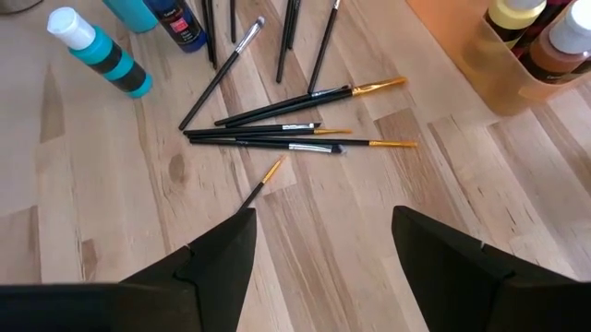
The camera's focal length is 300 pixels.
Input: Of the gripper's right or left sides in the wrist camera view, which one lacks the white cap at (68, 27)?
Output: right
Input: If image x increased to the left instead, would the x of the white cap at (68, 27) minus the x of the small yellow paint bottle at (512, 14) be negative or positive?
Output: positive
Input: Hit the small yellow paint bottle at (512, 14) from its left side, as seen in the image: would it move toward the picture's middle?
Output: no
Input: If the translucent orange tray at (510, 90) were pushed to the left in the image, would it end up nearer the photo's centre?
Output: yes
